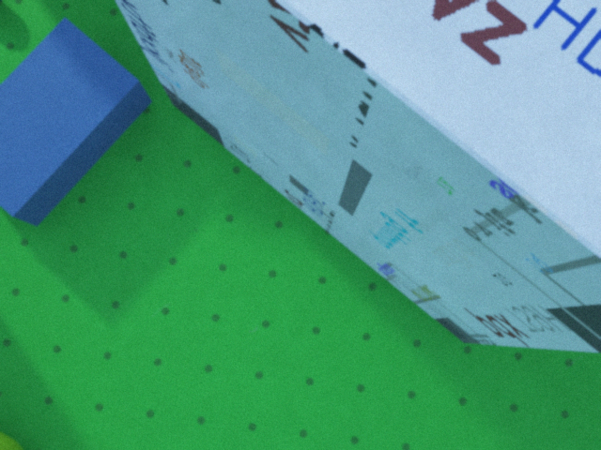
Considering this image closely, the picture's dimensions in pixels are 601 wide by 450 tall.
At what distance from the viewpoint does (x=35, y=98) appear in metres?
0.32

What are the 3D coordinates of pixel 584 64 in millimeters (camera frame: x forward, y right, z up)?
(134, 49, 28)

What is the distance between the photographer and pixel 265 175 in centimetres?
33.2

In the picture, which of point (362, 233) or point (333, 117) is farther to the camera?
point (362, 233)

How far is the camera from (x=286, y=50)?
0.16m

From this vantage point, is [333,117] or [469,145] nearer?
[469,145]

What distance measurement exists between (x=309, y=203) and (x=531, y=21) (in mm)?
182

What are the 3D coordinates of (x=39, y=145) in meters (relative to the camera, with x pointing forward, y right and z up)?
(0.317, -0.106, 0.032)

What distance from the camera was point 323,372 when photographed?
33.5cm

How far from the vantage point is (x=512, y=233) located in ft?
0.51

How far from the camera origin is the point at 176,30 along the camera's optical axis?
0.702 feet

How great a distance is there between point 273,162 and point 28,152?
0.345ft

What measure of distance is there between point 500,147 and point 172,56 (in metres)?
0.15

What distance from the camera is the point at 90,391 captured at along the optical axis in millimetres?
333

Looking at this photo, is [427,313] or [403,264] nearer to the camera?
[403,264]

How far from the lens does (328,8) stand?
135 millimetres

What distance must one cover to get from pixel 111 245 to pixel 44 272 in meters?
0.03
